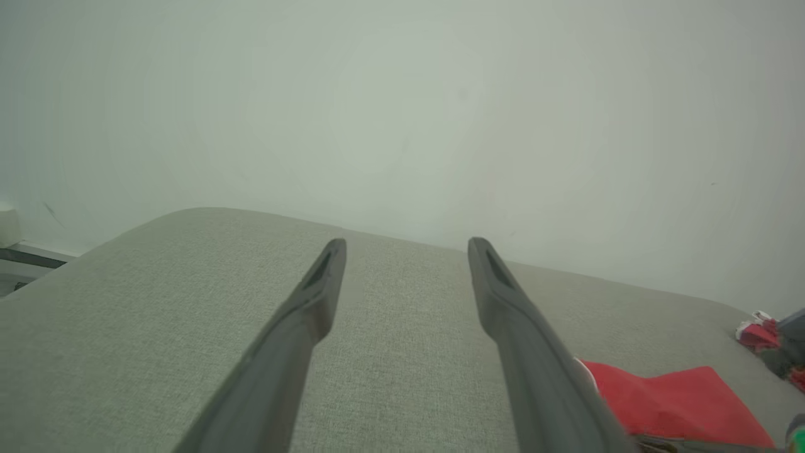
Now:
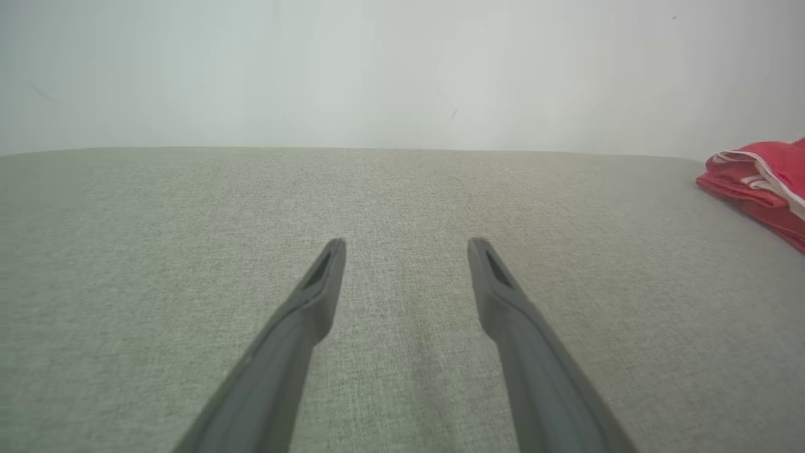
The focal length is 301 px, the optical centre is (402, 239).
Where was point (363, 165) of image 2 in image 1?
[446, 264]
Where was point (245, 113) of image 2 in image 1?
[364, 206]
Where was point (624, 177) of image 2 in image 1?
[650, 311]
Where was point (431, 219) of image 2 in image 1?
hidden
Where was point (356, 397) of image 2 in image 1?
[438, 400]
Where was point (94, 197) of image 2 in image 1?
[290, 254]
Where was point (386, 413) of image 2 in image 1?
[453, 413]
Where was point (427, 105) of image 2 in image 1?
[496, 222]
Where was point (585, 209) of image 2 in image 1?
[605, 329]
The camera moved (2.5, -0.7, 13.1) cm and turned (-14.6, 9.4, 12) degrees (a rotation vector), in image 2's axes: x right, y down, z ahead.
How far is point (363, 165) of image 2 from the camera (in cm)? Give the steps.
Same point in image 1: (446, 264)
Lens distortion: small
Without the rotation = (446, 264) rotated by (14.6, -9.4, -12) degrees = (393, 183)
Shift in x = 393 - 363 = 30 px
Pixels from centre = 393 - 402 = -9 px
Depth = (focal length × move right - pixels from centre × move ahead) / shift = (301 × 2.5 - (-9) × 13.1) / 30 = (752.5 - (-117.9)) / 30 = 870.4 / 30 = 29.0 cm
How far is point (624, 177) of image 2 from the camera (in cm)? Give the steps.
Same point in image 1: (650, 311)
Lens distortion: too large to triangulate
Depth by eye ≈ 34.2 cm
